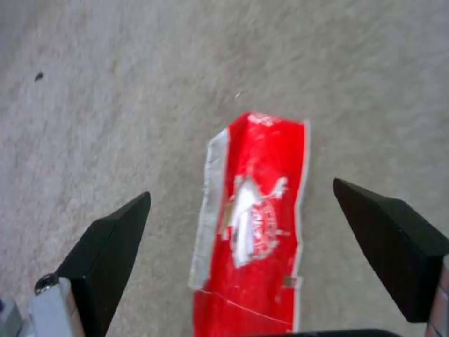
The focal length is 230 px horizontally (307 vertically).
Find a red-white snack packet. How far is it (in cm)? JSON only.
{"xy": [245, 281], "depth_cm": 16.5}
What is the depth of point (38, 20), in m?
0.308
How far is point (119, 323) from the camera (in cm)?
19.9
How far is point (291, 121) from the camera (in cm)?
22.4
